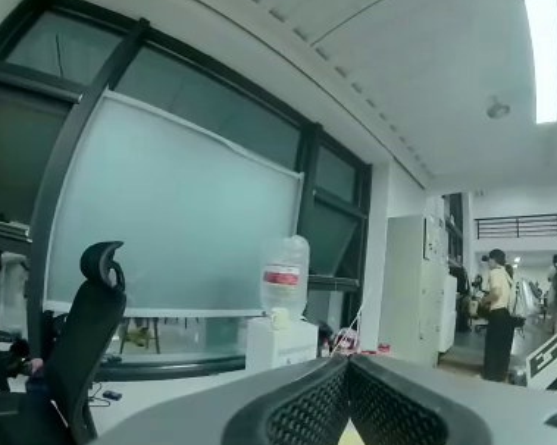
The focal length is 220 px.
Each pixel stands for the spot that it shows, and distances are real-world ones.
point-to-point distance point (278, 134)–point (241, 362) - 1.9 m
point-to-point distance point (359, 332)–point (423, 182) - 2.3 m
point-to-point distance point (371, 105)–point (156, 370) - 2.8 m
